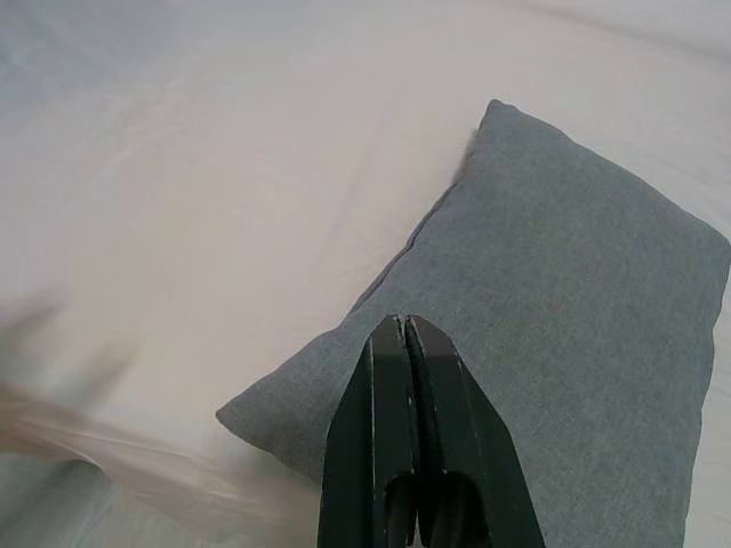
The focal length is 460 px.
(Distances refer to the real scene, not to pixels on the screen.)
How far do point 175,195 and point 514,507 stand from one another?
17.59 inches

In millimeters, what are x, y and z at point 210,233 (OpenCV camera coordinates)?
(-138, -32, 423)

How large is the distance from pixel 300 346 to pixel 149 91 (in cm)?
38.7

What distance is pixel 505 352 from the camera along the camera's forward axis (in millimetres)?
279

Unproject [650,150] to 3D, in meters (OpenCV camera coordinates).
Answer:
(0.354, -0.146, 0.569)

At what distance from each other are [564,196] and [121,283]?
1.195ft

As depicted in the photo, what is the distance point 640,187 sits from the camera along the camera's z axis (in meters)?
0.378

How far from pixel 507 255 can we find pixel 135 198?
0.345m

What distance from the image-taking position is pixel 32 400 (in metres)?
0.343

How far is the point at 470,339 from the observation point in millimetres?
278

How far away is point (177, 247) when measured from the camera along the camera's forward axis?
41.3cm

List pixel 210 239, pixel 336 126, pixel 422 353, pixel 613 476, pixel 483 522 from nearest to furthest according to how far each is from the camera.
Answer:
1. pixel 483 522
2. pixel 422 353
3. pixel 613 476
4. pixel 210 239
5. pixel 336 126

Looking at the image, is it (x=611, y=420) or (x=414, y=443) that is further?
(x=611, y=420)

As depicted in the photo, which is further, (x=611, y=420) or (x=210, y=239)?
(x=210, y=239)

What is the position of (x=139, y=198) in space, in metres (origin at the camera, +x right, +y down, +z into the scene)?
(-0.213, -0.068, 0.445)

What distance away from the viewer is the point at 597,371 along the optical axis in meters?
0.277

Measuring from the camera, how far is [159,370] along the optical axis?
0.350 m

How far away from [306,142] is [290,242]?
142mm

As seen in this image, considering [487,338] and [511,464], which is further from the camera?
[487,338]

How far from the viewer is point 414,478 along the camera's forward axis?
2.65 inches

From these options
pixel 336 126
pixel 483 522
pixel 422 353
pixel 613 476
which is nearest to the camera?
pixel 483 522

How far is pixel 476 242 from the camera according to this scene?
1.080 feet

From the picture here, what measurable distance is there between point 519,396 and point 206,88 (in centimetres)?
49.6
